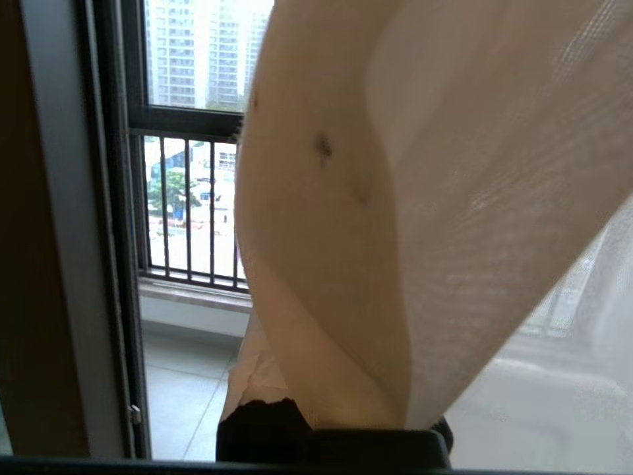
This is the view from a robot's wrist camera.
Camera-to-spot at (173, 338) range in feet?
Looks like 7.0 ft.

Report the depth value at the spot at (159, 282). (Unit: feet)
Estimated at 7.0 ft.

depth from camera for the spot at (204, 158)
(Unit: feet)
About 6.3 ft.

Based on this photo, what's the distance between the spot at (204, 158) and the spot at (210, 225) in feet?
Just about 1.1 ft.

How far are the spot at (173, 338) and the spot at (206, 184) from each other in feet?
Close to 2.7 ft.

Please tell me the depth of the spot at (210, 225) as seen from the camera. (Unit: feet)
About 6.7 ft from the camera.

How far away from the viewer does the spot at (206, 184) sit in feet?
Estimated at 6.4 ft.

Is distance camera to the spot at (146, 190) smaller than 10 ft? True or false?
True.

